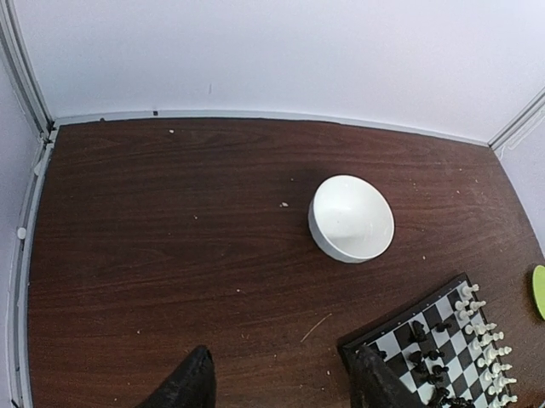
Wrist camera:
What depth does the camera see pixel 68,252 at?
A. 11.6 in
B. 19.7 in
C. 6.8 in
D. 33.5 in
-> A.
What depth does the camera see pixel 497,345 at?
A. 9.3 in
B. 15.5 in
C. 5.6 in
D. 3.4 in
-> B.
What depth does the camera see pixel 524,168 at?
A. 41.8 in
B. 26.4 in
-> B.
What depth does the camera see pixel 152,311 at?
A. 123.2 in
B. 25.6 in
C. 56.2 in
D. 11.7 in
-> D.
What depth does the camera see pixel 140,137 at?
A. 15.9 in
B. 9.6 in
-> A.
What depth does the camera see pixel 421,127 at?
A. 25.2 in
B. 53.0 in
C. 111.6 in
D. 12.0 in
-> A.
